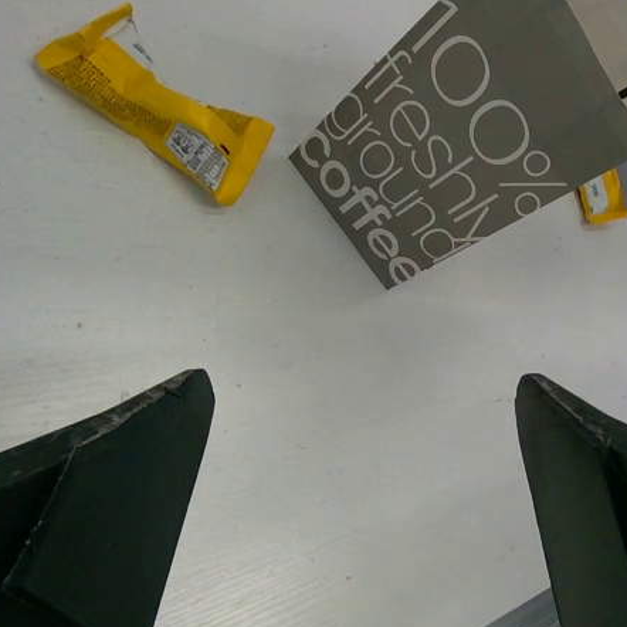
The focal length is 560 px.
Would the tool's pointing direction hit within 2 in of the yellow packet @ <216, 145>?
no
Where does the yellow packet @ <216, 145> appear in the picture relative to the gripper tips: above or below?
above
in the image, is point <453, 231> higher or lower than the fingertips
higher
